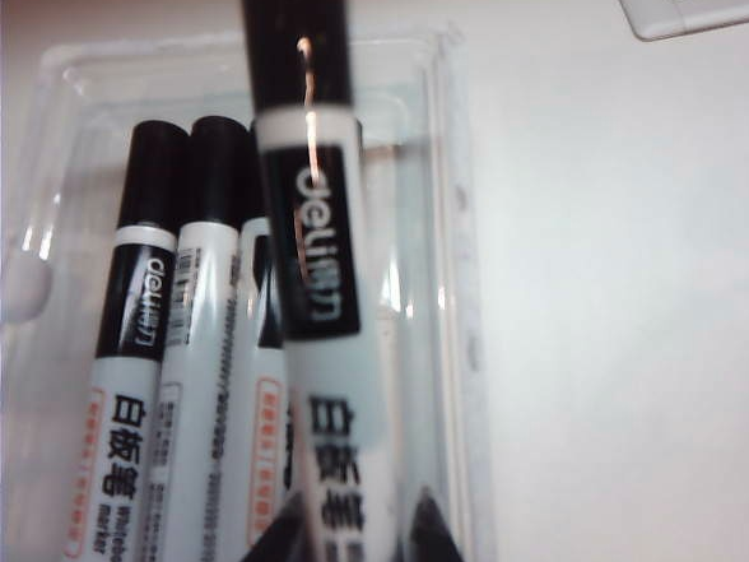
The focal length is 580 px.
Input: Find the depth of the marker @ (99,552).
Output: approx. 4.5 inches
Input: From the wrist camera's point of view, how high or low is the marker @ (99,552) relative to the gripper's aim?
Output: down: 0.9 inches
Input: In the photo, does the marker @ (99,552) appear to the left of the hand?
Output: yep
